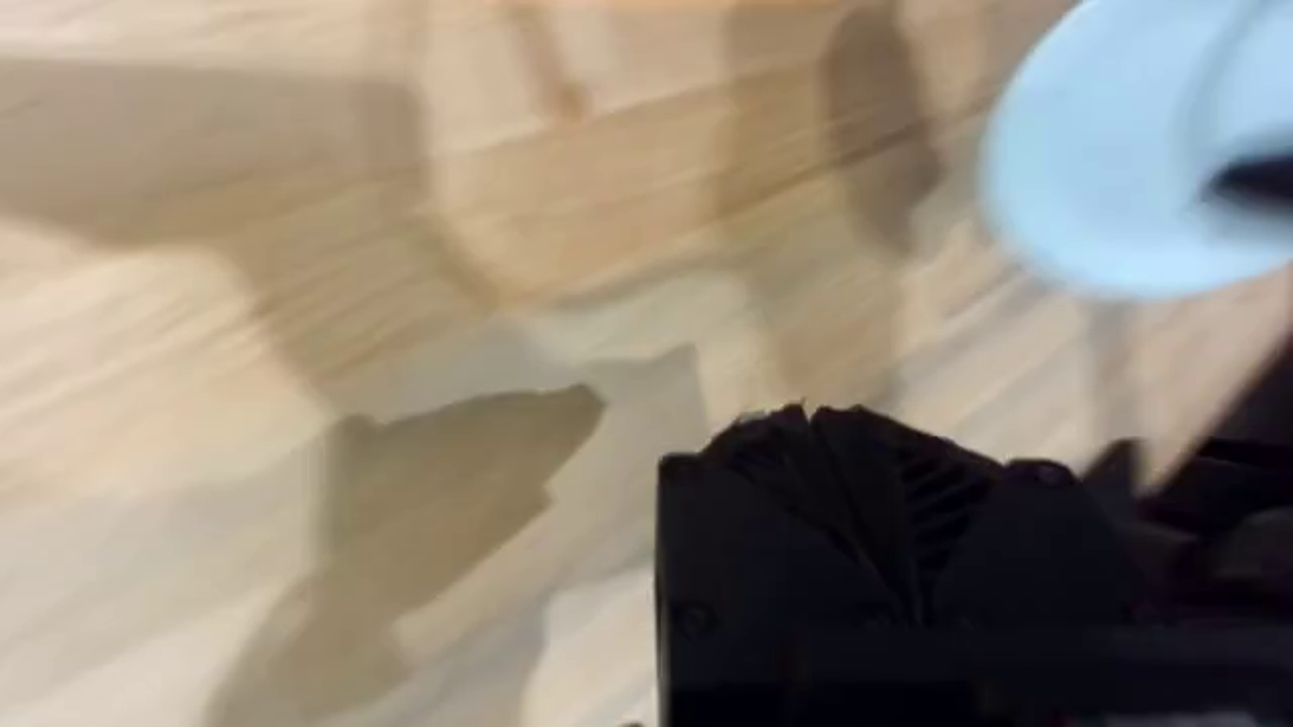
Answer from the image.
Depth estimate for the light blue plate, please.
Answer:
about 223 millimetres
